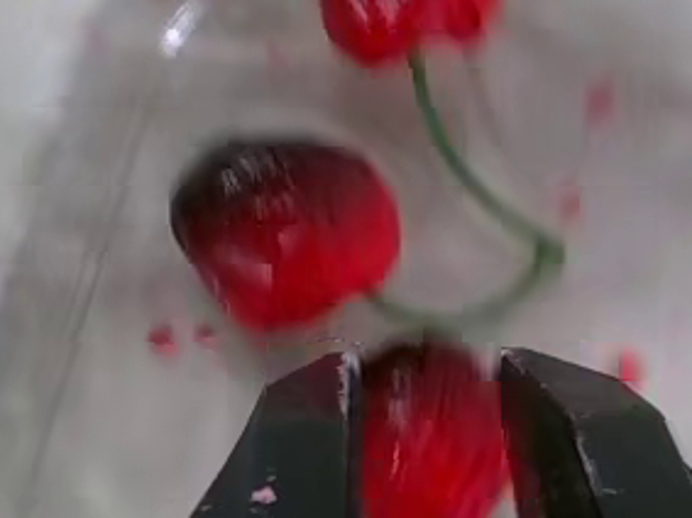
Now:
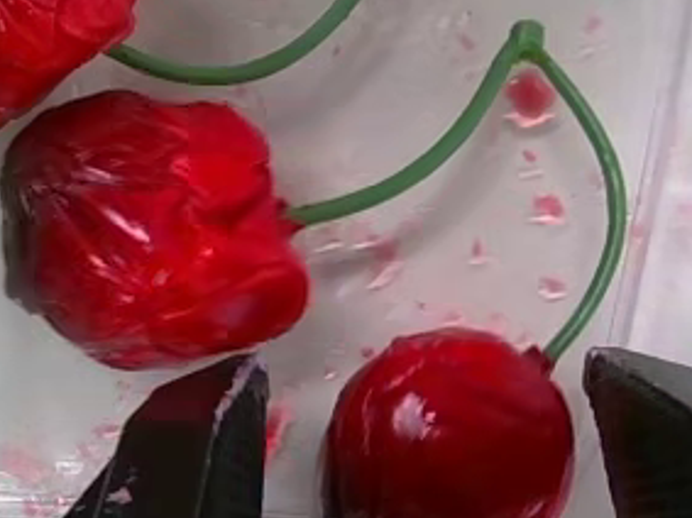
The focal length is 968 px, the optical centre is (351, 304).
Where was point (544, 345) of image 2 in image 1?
out of view
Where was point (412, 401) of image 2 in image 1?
moved
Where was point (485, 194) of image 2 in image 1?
hidden
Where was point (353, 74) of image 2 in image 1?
hidden
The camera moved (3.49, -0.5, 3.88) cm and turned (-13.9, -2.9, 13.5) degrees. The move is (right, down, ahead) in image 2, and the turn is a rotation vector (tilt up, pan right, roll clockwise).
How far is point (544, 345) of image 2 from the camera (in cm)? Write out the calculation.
In image 1: out of view, so can't triangulate
Depth by eye: about 11.6 cm
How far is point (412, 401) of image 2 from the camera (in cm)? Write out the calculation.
In image 1: it moved, so can't triangulate
Depth by eye: about 9.6 cm
